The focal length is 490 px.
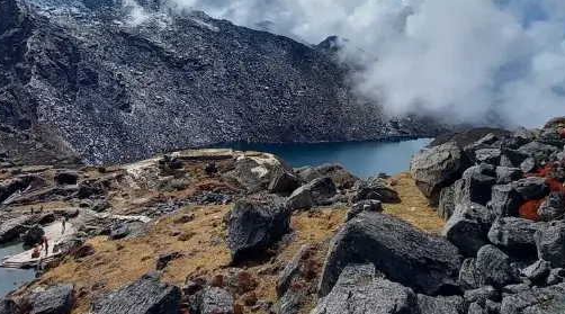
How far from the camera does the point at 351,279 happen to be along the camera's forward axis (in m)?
14.5

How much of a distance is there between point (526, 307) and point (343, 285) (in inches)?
185

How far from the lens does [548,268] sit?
46.6 feet

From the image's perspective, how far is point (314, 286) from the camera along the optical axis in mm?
17459

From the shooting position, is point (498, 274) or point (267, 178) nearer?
point (498, 274)

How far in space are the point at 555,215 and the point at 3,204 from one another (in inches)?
2463

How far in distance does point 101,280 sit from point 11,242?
3117cm

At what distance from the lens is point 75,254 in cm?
3314

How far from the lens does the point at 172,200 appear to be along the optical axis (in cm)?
5141

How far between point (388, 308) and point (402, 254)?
3688mm

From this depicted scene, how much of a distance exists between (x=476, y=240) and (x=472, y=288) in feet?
8.56

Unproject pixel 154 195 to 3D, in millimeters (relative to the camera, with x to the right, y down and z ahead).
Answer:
(-15174, 4503, 57929)

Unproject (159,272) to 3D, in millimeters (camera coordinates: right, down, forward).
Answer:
(-5814, 5439, 23171)

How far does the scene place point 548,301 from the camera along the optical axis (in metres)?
11.5

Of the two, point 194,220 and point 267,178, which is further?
point 267,178

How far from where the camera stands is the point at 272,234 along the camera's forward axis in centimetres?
2306

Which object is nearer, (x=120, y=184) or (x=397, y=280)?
(x=397, y=280)

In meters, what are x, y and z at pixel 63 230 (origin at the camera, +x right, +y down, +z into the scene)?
(-22.23, 7.39, 49.62)

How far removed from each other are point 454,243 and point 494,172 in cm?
705

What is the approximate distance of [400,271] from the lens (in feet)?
50.7

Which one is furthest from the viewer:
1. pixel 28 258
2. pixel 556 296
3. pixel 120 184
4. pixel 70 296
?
pixel 120 184

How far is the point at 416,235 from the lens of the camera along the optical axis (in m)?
16.7

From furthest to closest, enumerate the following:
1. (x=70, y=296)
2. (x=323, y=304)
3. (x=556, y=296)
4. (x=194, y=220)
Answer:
1. (x=194, y=220)
2. (x=70, y=296)
3. (x=323, y=304)
4. (x=556, y=296)
